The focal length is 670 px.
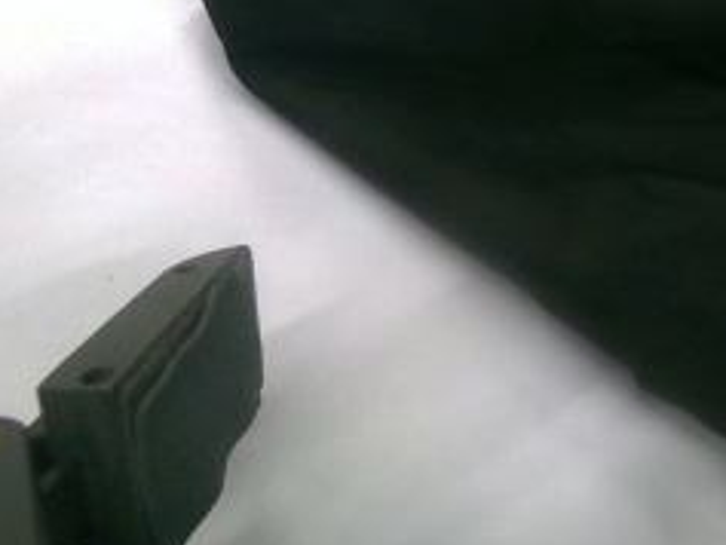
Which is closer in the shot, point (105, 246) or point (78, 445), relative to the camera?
point (78, 445)

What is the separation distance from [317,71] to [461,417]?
0.233ft

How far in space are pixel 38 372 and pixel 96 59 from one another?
0.210 feet

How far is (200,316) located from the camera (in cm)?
8.1

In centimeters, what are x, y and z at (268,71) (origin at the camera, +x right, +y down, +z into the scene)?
(-1.8, -3.8, 12.8)

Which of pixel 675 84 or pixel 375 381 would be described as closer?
pixel 375 381

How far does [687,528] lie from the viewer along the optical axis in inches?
4.33

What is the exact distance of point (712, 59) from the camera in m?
0.15

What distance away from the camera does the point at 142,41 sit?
0.467 ft

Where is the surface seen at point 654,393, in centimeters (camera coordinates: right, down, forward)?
(4.7, 2.0, 10.3)

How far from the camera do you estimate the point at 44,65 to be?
139mm

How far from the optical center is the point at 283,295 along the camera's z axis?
0.403ft

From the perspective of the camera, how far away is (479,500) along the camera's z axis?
11.1 centimetres

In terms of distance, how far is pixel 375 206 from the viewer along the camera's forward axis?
0.417 feet

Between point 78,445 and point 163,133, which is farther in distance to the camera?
point 163,133

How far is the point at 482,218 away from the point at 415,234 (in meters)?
0.01

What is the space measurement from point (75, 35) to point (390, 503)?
0.11 metres

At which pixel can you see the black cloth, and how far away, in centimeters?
(718,75), 14.8 centimeters
